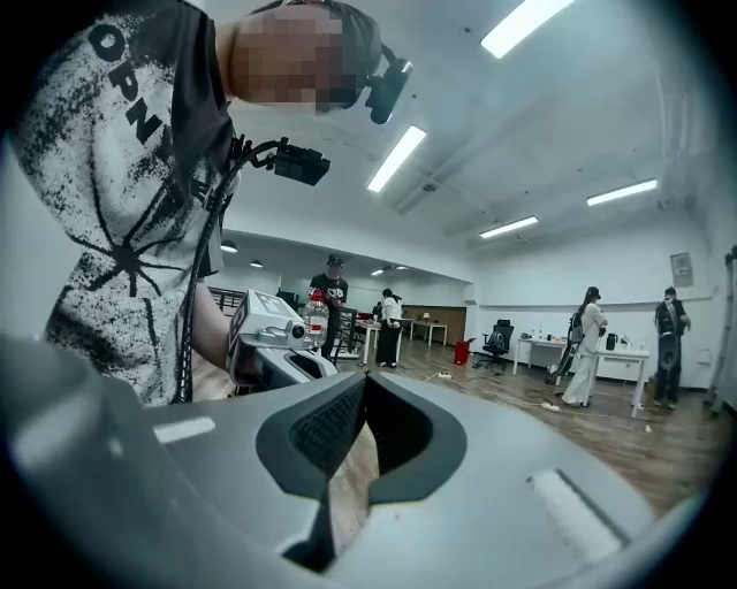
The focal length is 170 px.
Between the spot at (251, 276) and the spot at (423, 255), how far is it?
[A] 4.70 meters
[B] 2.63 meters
A
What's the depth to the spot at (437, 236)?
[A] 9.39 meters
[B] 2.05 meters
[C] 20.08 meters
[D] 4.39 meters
D
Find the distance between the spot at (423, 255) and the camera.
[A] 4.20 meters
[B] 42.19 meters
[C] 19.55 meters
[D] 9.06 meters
A
